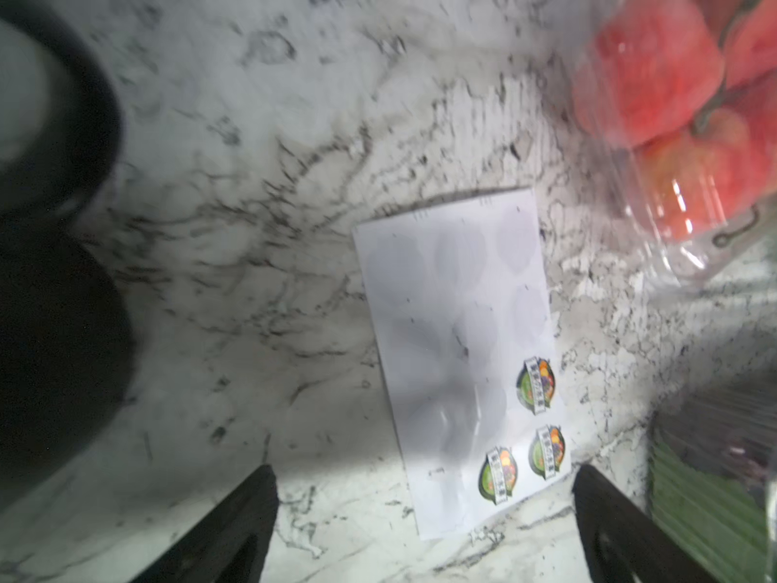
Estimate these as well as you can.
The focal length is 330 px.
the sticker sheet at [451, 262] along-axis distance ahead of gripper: 2.0 inches
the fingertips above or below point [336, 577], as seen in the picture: above
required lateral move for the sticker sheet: right
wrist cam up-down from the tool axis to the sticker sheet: up 1.7 inches
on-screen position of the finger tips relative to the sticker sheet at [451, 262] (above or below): below
